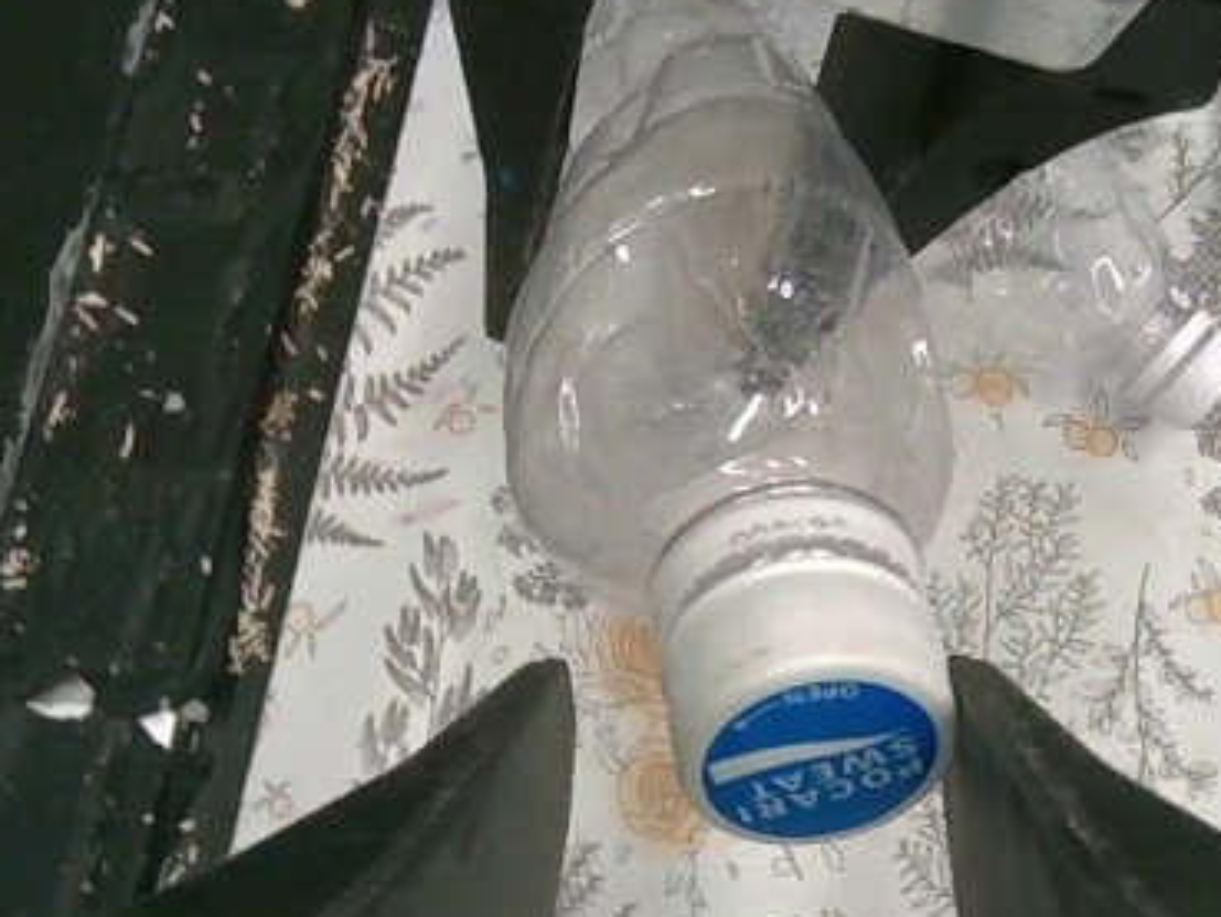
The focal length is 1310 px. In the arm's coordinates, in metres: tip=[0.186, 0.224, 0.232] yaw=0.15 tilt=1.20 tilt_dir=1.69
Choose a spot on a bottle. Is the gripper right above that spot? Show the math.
Bottle: at (726, 428)
Spot straight below the gripper: (756, 691)
Gap right in the picture: about -0.004 m
Gap up in the picture: about 0.027 m
Picture right, in the arm's axes = (cos(yaw), sin(yaw)) = (cos(0.15), sin(0.15)) = (0.989, 0.149)
Picture up, in the arm's axes = (-sin(yaw), cos(yaw)) = (-0.149, 0.989)
Move = gap right * picture right + gap up * picture up = -0.004 * (0.989, 0.149) + 0.027 * (-0.149, 0.989) = (-0.008, 0.026) m
Goal = tip + move = (0.186, 0.224) + (-0.008, 0.026) = (0.178, 0.250) m
Distance to move = sqrt((-0.008)^2 + 0.026^2) = 0.027 m
Lined up (within 0.02 m)? 0.027 >= 0.02, so no
